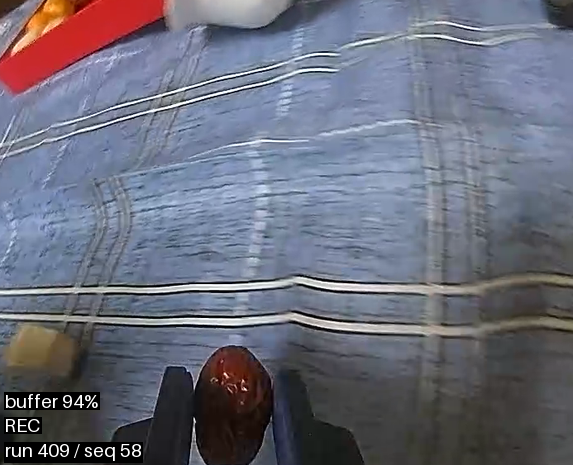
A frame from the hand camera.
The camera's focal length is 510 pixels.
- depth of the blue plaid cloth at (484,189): 170 millimetres
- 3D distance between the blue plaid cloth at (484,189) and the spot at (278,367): 94 millimetres
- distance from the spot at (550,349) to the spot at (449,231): 54 millimetres
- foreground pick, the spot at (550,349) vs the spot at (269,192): the spot at (550,349)
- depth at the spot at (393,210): 182 millimetres
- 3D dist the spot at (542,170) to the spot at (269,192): 108 millimetres
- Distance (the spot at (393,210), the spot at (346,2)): 171 millimetres
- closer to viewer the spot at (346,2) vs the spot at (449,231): the spot at (449,231)
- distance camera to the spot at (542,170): 166 millimetres
